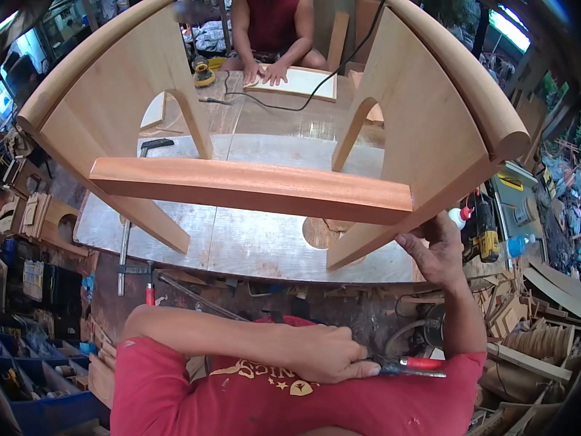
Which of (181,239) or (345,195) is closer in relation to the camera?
(345,195)

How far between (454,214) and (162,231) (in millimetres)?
768

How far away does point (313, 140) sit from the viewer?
0.768 metres

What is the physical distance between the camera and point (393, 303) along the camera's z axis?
1349 mm

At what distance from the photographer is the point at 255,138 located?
74.4cm

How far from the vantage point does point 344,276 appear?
0.601 meters

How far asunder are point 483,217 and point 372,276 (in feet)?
1.311

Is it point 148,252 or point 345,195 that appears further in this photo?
point 148,252

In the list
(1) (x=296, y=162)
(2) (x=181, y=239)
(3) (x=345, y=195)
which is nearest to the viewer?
(3) (x=345, y=195)

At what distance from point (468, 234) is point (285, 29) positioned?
1388 millimetres

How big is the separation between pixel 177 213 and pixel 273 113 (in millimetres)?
520

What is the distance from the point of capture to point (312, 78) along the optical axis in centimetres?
93.9

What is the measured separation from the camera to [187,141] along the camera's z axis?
0.736 metres

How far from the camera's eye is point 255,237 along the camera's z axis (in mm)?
623

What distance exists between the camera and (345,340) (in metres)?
0.243

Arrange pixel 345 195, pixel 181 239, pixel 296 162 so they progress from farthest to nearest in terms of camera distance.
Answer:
pixel 296 162 > pixel 181 239 > pixel 345 195

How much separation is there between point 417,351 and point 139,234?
1899mm

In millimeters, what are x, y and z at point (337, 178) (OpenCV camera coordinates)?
(48, -41, 224)

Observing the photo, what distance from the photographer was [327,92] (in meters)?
0.858

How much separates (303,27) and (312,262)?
1.123m

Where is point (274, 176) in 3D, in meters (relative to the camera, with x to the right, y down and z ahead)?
(-0.016, -0.040, 0.218)

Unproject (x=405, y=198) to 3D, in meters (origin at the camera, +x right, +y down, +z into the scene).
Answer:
(0.126, -0.021, 0.223)

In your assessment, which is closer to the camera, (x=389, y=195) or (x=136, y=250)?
(x=389, y=195)
